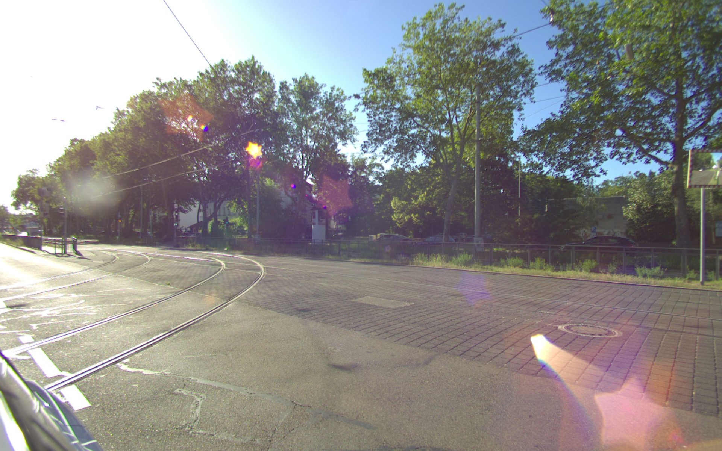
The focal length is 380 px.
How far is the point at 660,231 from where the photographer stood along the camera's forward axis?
32336mm

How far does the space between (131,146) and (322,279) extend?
45222mm

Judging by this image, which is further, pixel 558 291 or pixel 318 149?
pixel 318 149

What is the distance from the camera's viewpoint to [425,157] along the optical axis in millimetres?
28600

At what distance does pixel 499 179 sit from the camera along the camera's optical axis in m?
45.1

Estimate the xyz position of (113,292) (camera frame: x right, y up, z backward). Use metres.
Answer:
(-5.46, -1.50, -8.48)

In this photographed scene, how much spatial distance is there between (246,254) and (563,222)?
18.9m

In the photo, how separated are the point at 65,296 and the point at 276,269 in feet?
20.9

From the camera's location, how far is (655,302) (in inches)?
284

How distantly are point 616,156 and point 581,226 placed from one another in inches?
333

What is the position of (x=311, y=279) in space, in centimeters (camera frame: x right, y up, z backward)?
(-122, -152, -1056)

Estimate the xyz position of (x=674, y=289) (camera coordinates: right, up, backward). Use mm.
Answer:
(7686, -1528, -9030)

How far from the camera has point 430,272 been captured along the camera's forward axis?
12.4 meters

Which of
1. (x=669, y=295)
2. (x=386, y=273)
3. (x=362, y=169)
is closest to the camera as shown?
(x=669, y=295)

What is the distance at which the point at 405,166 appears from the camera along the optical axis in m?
30.5

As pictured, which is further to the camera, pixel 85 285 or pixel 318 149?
pixel 318 149

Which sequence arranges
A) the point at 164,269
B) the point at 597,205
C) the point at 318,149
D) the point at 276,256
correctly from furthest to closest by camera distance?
the point at 597,205 > the point at 318,149 > the point at 276,256 > the point at 164,269

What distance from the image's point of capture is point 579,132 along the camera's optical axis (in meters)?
20.1

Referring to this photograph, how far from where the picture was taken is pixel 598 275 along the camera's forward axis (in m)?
10.9

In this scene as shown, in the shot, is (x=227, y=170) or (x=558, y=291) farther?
(x=227, y=170)

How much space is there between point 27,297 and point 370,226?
57.6 meters

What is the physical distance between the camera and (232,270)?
13.5m

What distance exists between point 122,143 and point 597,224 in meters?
60.7
